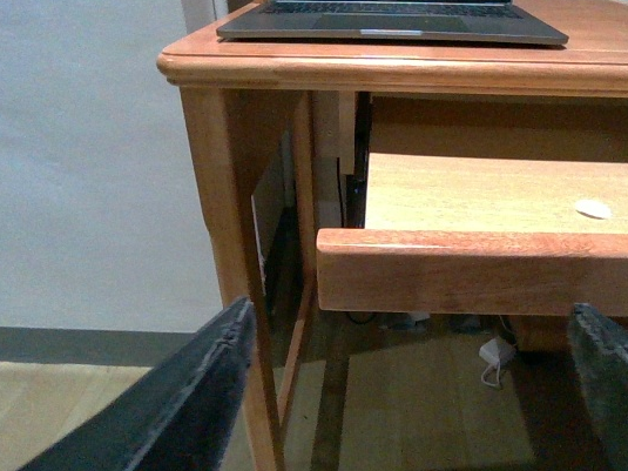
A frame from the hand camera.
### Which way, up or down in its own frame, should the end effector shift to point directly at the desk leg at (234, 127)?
down

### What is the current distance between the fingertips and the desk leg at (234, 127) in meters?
approximately 0.360m

